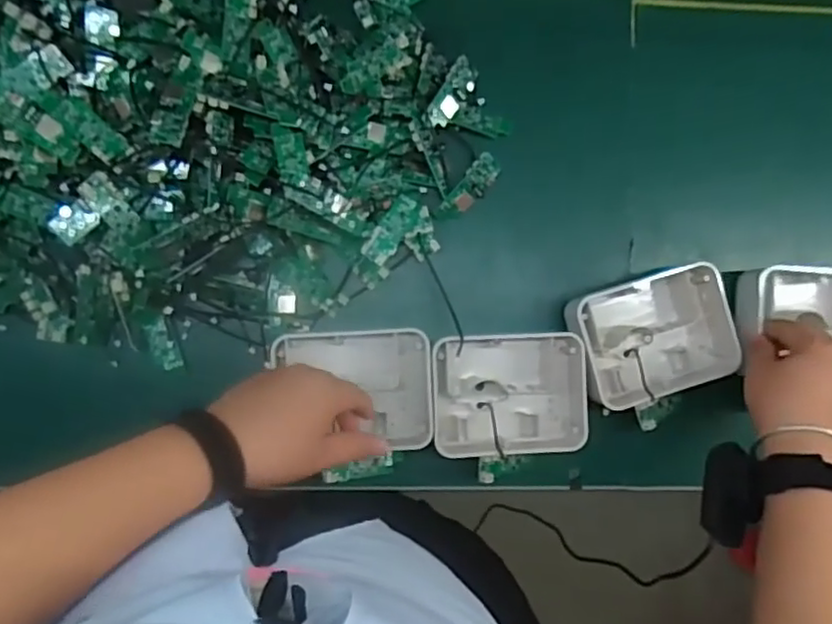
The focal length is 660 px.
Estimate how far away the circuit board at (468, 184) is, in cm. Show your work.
Edge pixels: (490, 153), (446, 211)
Real size ≈ 6.3 cm
Size in pixels = sqrt((490 - 446)^2 + (211 - 153)^2) = 73 px
Depth = focal length * real size / size in pixels = 660 * 6.3 / 73 = 57.0 cm
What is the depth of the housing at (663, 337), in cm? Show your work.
Edge pixels: (586, 360), (731, 313)
Real size ≈ 13.3 cm
Size in pixels = sqrt((731 - 586)^2 + (360 - 313)^2) = 152 px
Depth = focal length * real size / size in pixels = 660 * 13.3 / 152 = 57.8 cm
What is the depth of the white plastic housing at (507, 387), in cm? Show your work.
Edge pixels: (433, 395), (587, 395)
Real size ≈ 13.2 cm
Size in pixels = 587 - 433 = 154 px
Depth = focal length * real size / size in pixels = 660 * 13.2 / 154 = 56.6 cm
